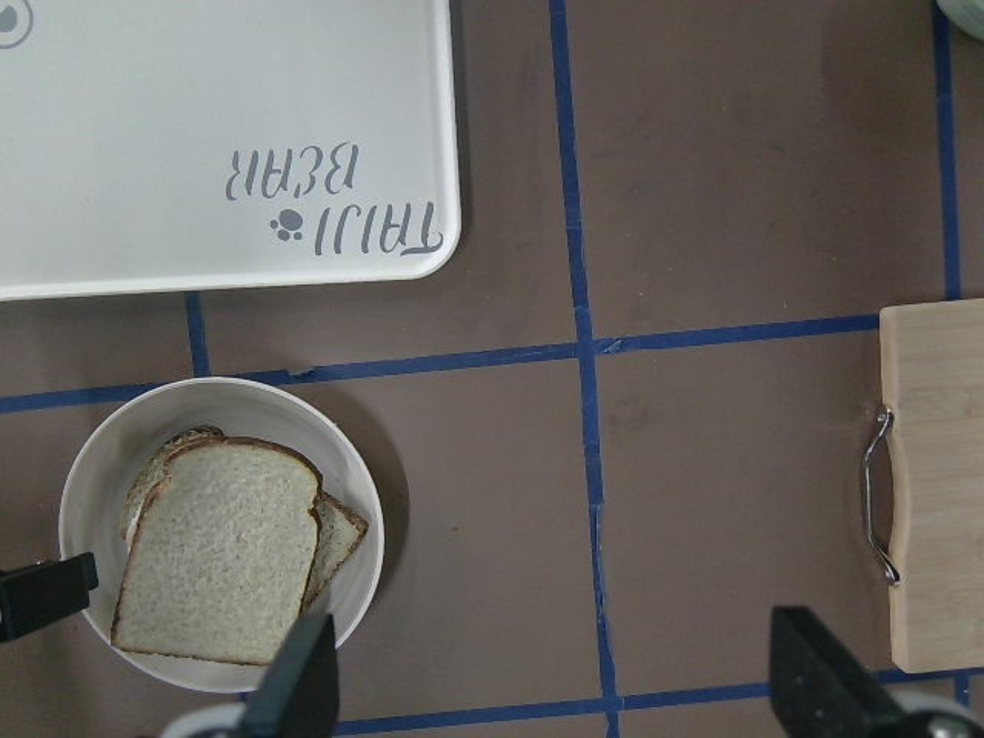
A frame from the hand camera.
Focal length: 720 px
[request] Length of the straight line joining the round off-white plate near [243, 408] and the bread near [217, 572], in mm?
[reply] Around 100 millimetres.
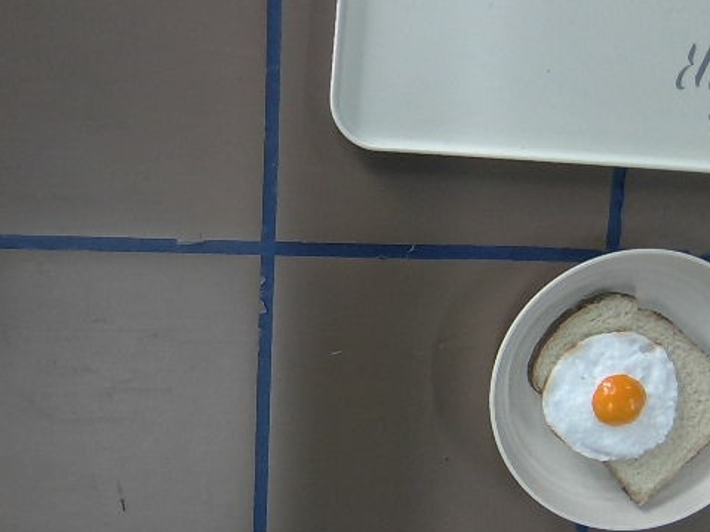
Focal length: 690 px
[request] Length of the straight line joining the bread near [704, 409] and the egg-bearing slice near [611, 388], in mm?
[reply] Around 74 millimetres.
